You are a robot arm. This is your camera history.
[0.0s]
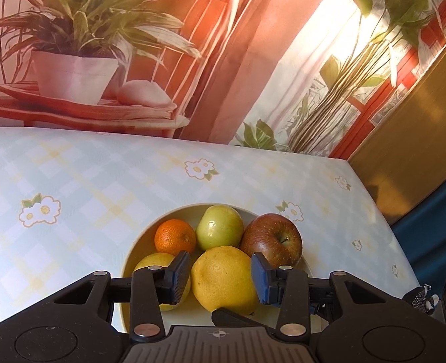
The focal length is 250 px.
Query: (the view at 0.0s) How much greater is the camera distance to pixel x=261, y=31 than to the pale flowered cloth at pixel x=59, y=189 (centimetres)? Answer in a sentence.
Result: The distance from the camera to pixel x=261, y=31 exceeds that to the pale flowered cloth at pixel x=59, y=189 by 11.7 cm.
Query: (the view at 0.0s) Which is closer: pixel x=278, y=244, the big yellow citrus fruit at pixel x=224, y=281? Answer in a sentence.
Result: Of pixel x=278, y=244 and the big yellow citrus fruit at pixel x=224, y=281, the one in front from the camera's view is the big yellow citrus fruit at pixel x=224, y=281.
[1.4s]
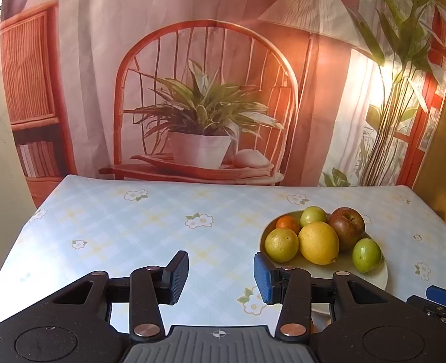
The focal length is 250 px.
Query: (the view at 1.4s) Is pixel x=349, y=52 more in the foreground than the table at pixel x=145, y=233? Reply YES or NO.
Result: NO
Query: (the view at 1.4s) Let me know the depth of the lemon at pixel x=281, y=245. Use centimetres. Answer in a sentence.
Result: From where the picture was taken, the lemon at pixel x=281, y=245 is about 30.1 cm away.
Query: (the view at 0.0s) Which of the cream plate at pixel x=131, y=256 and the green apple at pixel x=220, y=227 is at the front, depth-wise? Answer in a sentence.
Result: Of the cream plate at pixel x=131, y=256 and the green apple at pixel x=220, y=227, nearest the camera position is the cream plate.
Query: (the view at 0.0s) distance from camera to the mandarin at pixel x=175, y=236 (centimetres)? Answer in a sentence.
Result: The mandarin at pixel x=175, y=236 has a depth from the camera of 20.0 cm.
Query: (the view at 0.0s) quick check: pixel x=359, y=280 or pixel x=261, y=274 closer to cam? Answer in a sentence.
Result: In the depth comparison of pixel x=359, y=280 and pixel x=261, y=274, the closer one is pixel x=359, y=280.
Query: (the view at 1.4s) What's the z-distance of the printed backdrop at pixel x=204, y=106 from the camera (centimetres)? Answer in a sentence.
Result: The estimated depth of the printed backdrop at pixel x=204, y=106 from the camera is 51.2 cm.
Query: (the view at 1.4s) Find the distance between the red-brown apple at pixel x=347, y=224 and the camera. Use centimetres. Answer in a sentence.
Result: The camera depth at the red-brown apple at pixel x=347, y=224 is 31.8 cm.
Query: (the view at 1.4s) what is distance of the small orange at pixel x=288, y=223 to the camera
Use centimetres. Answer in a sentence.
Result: Seen from the camera, the small orange at pixel x=288, y=223 lies at a depth of 34.6 cm.
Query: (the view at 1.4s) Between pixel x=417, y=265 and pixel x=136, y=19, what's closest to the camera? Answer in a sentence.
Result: In the depth comparison of pixel x=417, y=265 and pixel x=136, y=19, the closer one is pixel x=417, y=265.
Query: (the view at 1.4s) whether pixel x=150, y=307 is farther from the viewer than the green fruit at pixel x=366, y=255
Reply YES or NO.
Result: NO
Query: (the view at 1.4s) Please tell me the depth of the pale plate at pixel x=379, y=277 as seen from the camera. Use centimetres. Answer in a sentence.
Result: The pale plate at pixel x=379, y=277 is at a depth of 27.9 cm.
